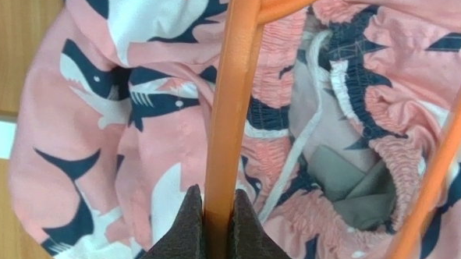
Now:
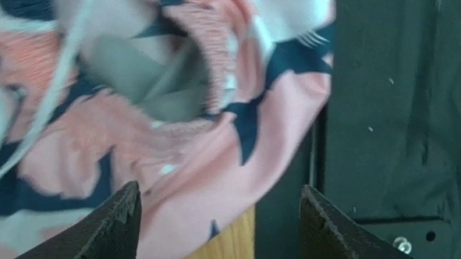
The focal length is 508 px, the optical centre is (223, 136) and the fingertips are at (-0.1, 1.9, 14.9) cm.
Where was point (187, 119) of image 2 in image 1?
[376, 225]
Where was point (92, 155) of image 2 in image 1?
[303, 238]
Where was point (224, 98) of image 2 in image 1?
[408, 212]
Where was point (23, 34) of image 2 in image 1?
[264, 140]
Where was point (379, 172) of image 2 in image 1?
out of view
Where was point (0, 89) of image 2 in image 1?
[245, 181]
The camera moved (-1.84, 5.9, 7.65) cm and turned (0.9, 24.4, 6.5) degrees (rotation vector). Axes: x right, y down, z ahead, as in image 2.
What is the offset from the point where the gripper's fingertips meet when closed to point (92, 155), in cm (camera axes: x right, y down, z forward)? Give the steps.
Match in image 1: (303, 238)
Lens distortion: small
Without the rotation = (303, 238) rotated by (-0.9, -24.4, -6.5) degrees = (95, 251)
Shift in y = 251 − 155 = 96 px
Pixels from centre = 251 − 136 = 115 px
Depth = (focal length × move down − pixels from centre × move ahead) / shift = (508 × 5.9 − 115 × 7.65) / 96 = (2997.2 − 879.75) / 96 = 2117.45 / 96 = 22.1 cm
Right of the camera = (x − centre x) × depth / focal length = (92 − 223) × 22.1 / 508 = -5.7 cm
Down from the camera = (y − centre y) × depth / focal length = (155 − 136) × 22.1 / 508 = 0.8 cm
From the fingertips = (right, down, depth) − fingertips = (-5.7, 0.8, 22.1) − (-0.1, 1.9, 14.9) = (-5.6, -1.1, 7.2) cm
If I closed now, would that point be between the fingertips? no
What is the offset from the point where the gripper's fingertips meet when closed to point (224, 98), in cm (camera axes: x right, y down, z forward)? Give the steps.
Match in image 1: (408, 212)
Lens distortion: small
Without the rotation = (408, 212) rotated by (-0.9, -24.4, -6.5) degrees = (192, 207)
Shift in y = 207 − 98 = 109 px
Pixels from centre = 207 − 136 = 71 px
Depth = (focal length × move down − pixels from centre × move ahead) / shift = (508 × 5.9 − 71 × 7.65) / 109 = (2997.2 − 543.15) / 109 = 2454.05 / 109 = 22.5 cm
Right of the camera = (x − centre x) × depth / focal length = (224 − 223) × 22.5 / 508 = 0.0 cm
Down from the camera = (y − centre y) × depth / focal length = (98 − 136) × 22.5 / 508 = -1.7 cm
From the fingertips = (right, down, depth) − fingertips = (0.0, -1.7, 22.5) − (-0.1, 1.9, 14.9) = (0.1, -3.6, 7.6) cm
If I closed now, would that point be between the fingertips? no
